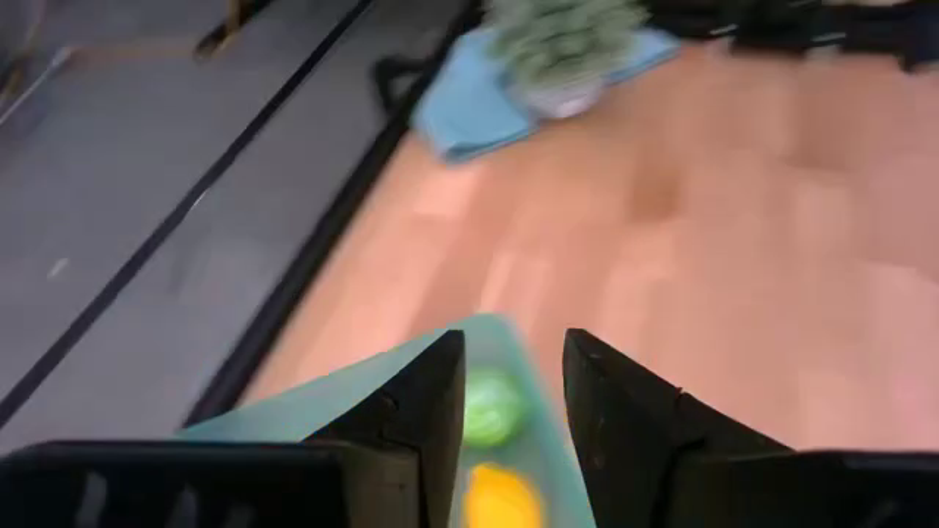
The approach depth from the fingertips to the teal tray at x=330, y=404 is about 6.6 in.
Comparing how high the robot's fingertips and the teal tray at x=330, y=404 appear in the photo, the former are higher.
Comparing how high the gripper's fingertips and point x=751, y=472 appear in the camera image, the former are higher.
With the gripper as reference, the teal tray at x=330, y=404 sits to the left.
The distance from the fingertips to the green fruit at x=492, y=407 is 7.7 in.
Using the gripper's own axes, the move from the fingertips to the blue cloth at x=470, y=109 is 0.6 in left, 1.7 in up and 17.6 in forward.
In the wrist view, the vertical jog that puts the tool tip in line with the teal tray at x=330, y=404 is 5.3 in down.
